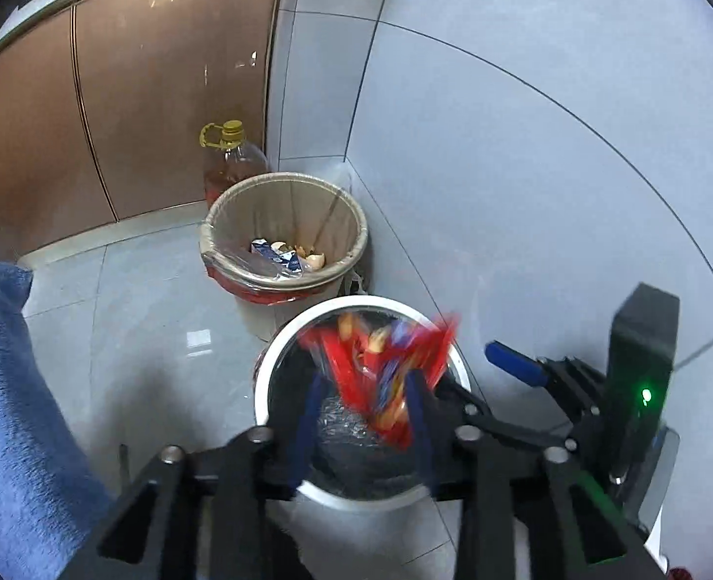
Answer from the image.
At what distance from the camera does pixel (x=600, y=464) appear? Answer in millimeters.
Roughly 72 mm.
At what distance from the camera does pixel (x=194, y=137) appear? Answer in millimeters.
Roughly 557 mm.
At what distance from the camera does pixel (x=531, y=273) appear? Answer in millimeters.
Roughly 244 mm.
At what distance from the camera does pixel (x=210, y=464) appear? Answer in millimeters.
Roughly 68 mm.
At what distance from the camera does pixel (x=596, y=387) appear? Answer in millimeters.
Roughly 145 mm.
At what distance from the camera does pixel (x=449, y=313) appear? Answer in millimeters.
Roughly 377 mm.
